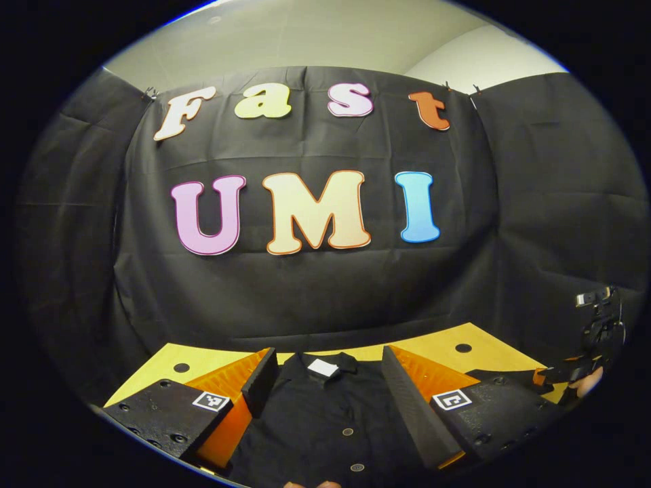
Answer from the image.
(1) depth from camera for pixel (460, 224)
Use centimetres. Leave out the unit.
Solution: 72
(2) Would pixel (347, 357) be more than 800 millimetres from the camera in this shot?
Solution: no
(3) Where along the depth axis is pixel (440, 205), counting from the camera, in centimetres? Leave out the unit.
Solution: 71
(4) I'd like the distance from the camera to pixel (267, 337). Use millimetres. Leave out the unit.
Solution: 711
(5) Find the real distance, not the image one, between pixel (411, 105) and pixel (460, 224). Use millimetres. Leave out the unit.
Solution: 636
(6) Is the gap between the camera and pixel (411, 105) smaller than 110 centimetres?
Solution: yes
